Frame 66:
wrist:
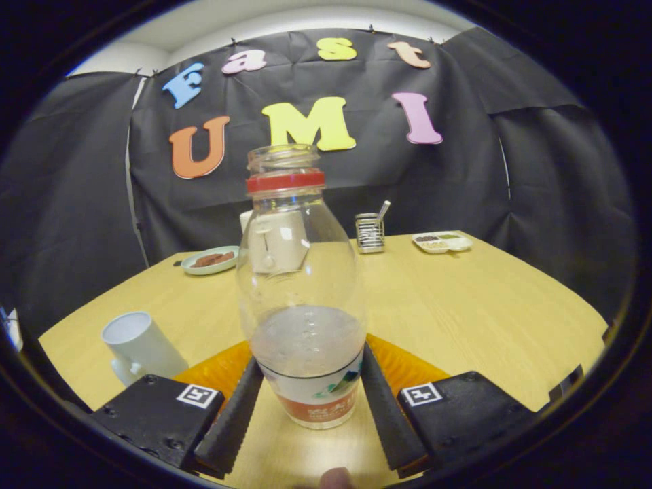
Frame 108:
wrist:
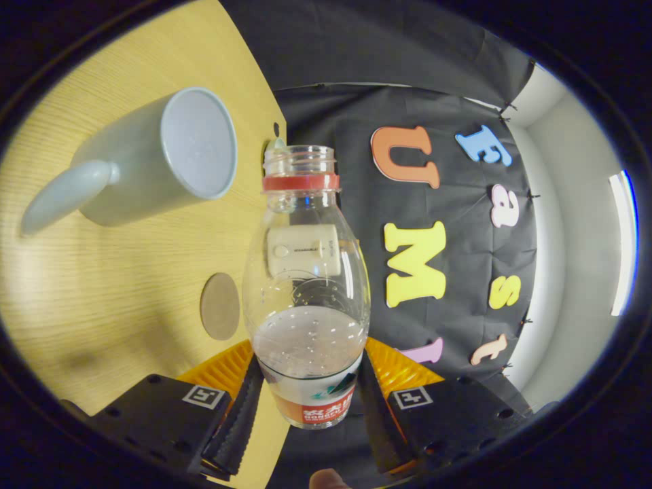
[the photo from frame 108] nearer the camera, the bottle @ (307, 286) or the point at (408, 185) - The bottle @ (307, 286).
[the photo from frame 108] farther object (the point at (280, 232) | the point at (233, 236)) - The point at (233, 236).
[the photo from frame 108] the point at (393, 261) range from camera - 33.0 in.
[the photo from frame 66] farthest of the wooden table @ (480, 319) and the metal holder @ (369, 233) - The metal holder.
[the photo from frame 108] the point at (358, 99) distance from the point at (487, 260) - 42.6 in.
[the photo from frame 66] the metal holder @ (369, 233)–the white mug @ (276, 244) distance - 20.5 in.
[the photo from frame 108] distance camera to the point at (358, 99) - 33.3 in.
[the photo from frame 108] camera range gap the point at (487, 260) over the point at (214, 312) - 23.1 in.
